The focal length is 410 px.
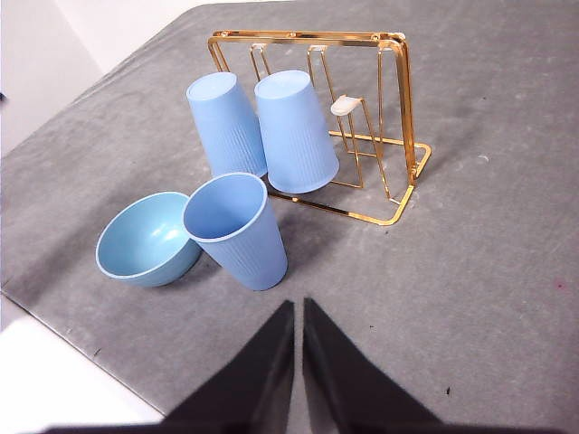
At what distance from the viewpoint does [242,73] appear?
29.43 inches

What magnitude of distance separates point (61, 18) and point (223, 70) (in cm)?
122.1

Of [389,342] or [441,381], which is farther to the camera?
[389,342]

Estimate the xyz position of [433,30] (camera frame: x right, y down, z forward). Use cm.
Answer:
(21.9, -29.7, 65.5)

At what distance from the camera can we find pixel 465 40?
612 millimetres

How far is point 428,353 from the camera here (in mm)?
338

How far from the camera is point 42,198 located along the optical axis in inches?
26.28

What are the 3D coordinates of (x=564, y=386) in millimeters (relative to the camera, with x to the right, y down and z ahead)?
(194, 124, 295)

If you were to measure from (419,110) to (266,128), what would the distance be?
0.238 m

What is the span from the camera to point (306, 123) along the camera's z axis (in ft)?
1.316

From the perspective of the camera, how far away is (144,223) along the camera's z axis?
1.642 feet

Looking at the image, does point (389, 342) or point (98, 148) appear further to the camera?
point (98, 148)

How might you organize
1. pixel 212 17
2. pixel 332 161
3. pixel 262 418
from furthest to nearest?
pixel 212 17
pixel 332 161
pixel 262 418

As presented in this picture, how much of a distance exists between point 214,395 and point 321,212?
0.405 meters

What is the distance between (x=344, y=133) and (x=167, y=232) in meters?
0.265

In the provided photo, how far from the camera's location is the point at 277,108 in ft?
1.274

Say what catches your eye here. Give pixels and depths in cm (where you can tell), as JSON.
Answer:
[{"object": "cupboard", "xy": [403, 117], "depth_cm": 39.0}, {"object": "upright cup", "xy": [238, 231]}, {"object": "bowl", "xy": [145, 240], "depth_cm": 50.0}]

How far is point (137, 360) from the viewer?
1.363 feet
